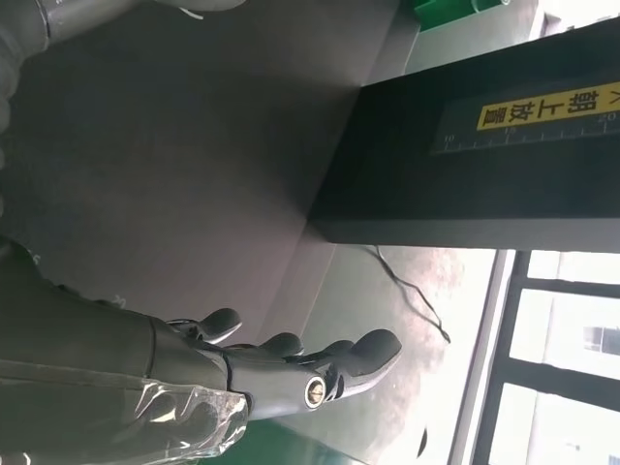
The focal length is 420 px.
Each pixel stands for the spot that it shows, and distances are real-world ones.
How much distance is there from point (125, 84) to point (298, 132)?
0.127 meters

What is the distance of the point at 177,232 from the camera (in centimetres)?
23.4

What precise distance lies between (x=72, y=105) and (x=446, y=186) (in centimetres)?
20.3

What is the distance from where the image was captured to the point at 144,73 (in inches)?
8.68

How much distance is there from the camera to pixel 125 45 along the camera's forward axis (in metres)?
0.213

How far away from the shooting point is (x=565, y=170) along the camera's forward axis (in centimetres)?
20.8

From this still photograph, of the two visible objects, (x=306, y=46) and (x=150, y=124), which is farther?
(x=306, y=46)

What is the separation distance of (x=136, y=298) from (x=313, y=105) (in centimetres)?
19.0

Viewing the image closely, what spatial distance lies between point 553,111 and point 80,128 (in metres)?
0.243

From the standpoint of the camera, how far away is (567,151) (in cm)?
21.2

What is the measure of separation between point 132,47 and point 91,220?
0.094 meters

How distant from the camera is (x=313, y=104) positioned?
316mm

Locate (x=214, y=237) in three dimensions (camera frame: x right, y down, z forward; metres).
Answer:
(-0.059, 0.003, 0.252)

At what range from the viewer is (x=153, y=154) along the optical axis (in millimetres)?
224

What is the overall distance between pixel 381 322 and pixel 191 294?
25.5cm

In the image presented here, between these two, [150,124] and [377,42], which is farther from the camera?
[377,42]

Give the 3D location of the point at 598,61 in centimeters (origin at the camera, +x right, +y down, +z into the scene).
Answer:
(15.2, -9.1, 22.9)

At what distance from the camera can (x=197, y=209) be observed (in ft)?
0.799

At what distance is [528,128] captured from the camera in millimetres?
234

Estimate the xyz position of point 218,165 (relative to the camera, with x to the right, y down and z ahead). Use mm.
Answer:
(-56, -41, 254)
